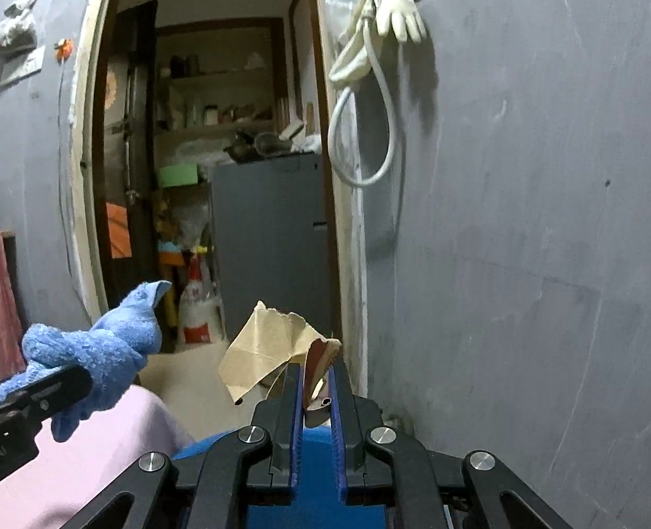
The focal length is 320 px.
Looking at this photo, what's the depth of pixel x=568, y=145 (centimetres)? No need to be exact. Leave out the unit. 33
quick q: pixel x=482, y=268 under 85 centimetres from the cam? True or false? True.
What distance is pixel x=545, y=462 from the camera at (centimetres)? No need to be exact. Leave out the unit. 37
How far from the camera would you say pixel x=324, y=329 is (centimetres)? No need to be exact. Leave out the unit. 128
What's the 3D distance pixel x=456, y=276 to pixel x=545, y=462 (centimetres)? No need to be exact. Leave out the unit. 41
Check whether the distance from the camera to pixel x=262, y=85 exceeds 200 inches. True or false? False.
